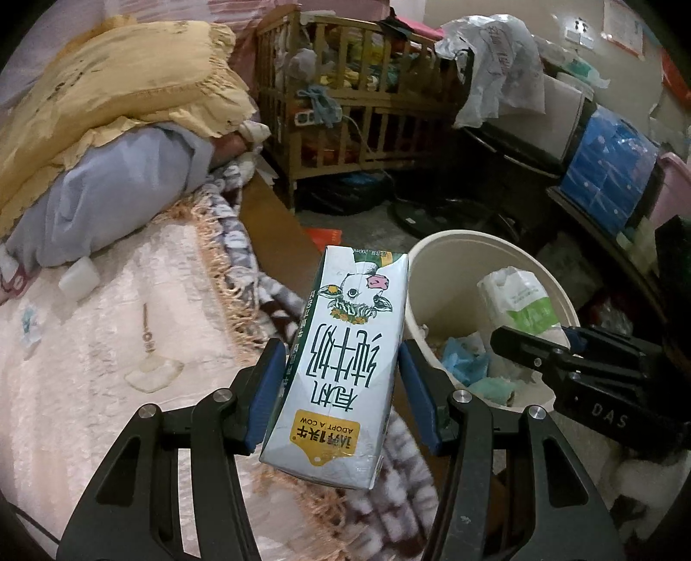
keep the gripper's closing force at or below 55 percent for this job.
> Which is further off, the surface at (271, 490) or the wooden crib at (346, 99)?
the wooden crib at (346, 99)
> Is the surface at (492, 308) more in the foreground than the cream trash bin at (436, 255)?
yes
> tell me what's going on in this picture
a black gripper is holding a milk carton in a cluttered bedroom, with a bed on the left, a wooden crib at the back and a trash bin on the right.
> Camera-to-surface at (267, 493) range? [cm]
approximately 12.7 cm
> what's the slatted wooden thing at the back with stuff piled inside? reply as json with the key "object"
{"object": "wooden crib"}
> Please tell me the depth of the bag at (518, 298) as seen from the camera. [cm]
approximately 15.2 cm
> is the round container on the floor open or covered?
it's open at the top, with no lid on it.
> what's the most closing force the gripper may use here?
the gripper may use at most 55 percent closing force.
